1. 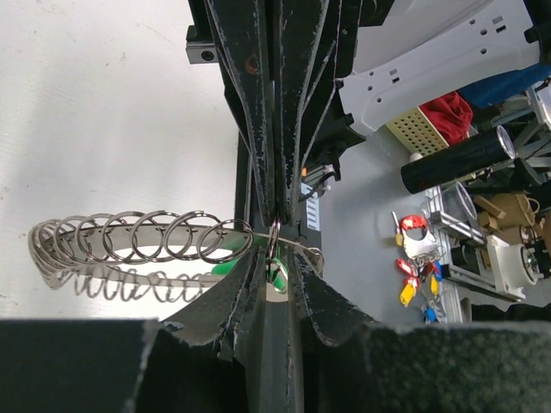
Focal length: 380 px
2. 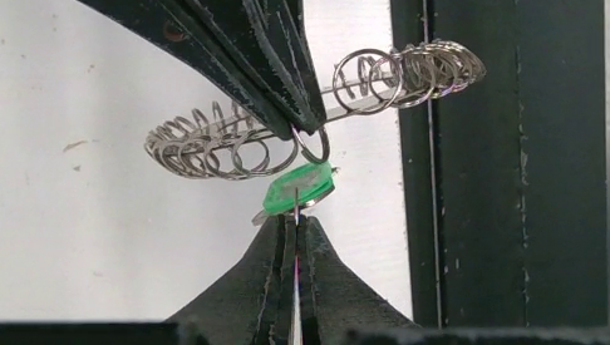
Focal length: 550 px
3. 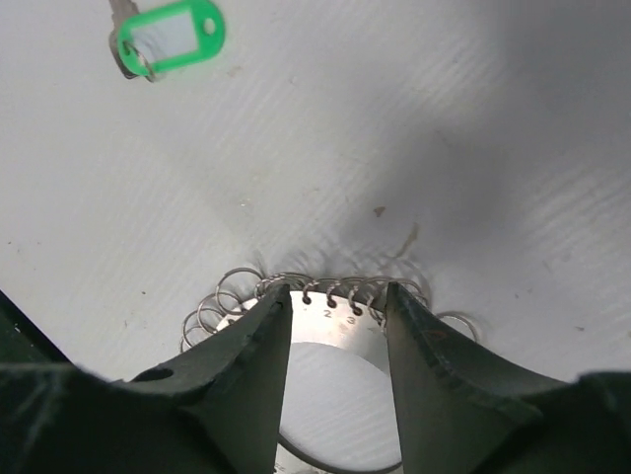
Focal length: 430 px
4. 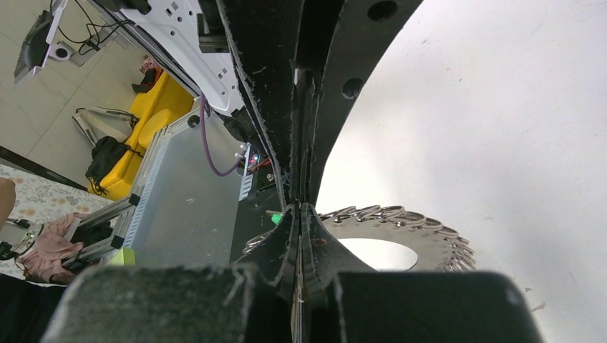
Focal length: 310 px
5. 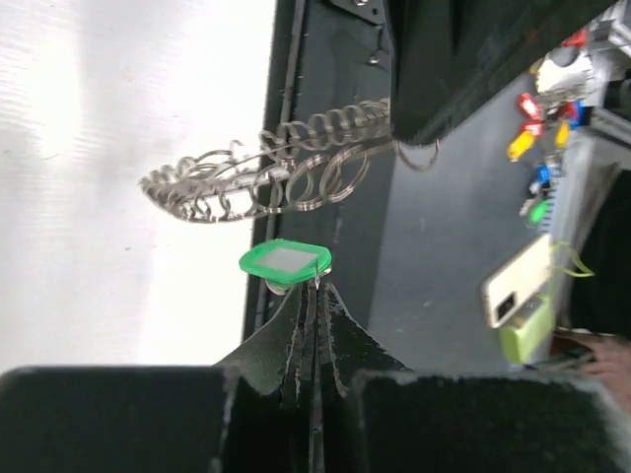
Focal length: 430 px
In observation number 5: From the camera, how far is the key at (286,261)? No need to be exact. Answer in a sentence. The scene depth at the key at (286,261) is 157 mm.
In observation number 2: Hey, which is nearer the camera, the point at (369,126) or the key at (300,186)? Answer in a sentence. Of the point at (369,126) and the key at (300,186), nearest the camera position is the key at (300,186).
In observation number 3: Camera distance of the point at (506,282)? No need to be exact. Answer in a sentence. The estimated depth of the point at (506,282) from the camera is 154 mm.
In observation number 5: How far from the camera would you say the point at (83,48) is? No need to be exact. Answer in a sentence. From the look of it, the point at (83,48) is 276 mm from the camera.
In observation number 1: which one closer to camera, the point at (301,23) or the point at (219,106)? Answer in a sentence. Of the point at (301,23) and the point at (219,106), nearest the camera position is the point at (301,23).
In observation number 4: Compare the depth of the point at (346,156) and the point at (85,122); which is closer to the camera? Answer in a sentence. Between the point at (346,156) and the point at (85,122), the one more in the foreground is the point at (346,156).
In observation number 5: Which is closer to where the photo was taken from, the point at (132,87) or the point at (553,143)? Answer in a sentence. Of the point at (132,87) and the point at (553,143), the camera is closer to the point at (132,87).
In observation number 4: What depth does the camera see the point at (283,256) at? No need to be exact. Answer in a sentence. Relative to the camera, the point at (283,256) sits at a depth of 85 mm.
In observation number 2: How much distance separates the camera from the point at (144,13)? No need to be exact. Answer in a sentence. The depth of the point at (144,13) is 123 mm.
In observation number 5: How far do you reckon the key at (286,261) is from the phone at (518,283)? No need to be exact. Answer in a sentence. The segment joining the key at (286,261) and the phone at (518,283) has a length of 565 mm.
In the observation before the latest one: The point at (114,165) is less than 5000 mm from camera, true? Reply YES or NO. YES
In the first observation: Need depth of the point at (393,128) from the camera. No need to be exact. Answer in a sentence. The scene depth at the point at (393,128) is 827 mm.
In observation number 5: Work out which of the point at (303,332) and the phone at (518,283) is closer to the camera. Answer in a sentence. Checking the point at (303,332) against the phone at (518,283), the one with less depth is the point at (303,332).
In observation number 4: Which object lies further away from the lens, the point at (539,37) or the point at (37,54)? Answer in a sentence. From the camera's viewpoint, the farther of the point at (539,37) and the point at (37,54) is the point at (37,54).
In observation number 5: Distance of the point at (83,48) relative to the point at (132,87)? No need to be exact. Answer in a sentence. The vector from the point at (132,87) to the point at (83,48) has a length of 35 mm.
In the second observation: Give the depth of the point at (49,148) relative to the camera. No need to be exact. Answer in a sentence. In camera coordinates, the point at (49,148) has a depth of 385 mm.
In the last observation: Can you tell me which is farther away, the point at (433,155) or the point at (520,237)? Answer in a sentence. Between the point at (433,155) and the point at (520,237), the object deeper in the scene is the point at (520,237).
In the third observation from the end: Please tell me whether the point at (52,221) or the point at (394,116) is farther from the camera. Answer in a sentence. Comparing how far the point at (52,221) and the point at (394,116) are from the camera, the farther is the point at (52,221).
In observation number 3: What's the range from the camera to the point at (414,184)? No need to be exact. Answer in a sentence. From the look of it, the point at (414,184) is 154 mm from the camera.
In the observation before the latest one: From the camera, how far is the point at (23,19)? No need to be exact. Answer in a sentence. From where the picture was taken, the point at (23,19) is about 2272 mm away.
